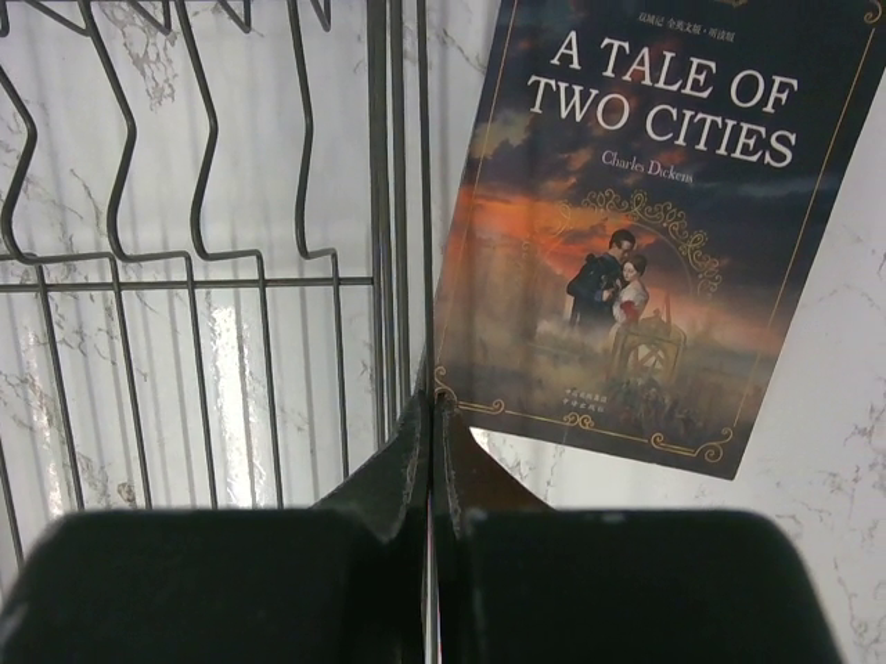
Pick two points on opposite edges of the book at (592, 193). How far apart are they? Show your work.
Actual size ~ 14.7 cm
Edge pixels: (465, 165), (819, 245)
Apparent size = sqrt((819 - 465)**2 + (245 - 165)**2) = 363 px
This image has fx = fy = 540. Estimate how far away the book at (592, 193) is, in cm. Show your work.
Distance = focal length * actual size / apparent size = 540 * 14.7 / 363 = 21.9 cm
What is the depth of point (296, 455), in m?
0.26
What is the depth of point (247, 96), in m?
0.23
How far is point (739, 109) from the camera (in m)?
0.21
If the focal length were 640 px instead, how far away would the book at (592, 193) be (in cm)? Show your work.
Distance = focal length * actual size / apparent size = 640 * 14.7 / 363 = 25.9 cm
